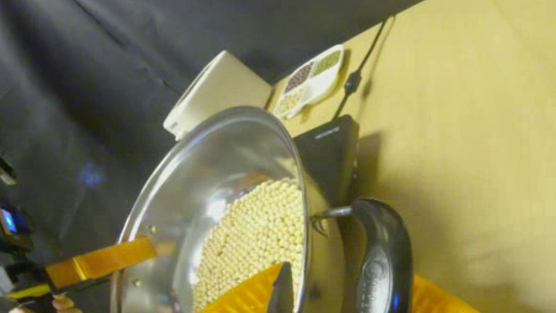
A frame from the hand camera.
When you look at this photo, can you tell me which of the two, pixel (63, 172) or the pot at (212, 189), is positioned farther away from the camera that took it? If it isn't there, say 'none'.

pixel (63, 172)

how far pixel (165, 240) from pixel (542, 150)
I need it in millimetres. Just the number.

395

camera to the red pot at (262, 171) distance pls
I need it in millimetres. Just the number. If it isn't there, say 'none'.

none

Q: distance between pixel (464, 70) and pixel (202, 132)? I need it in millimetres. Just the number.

305

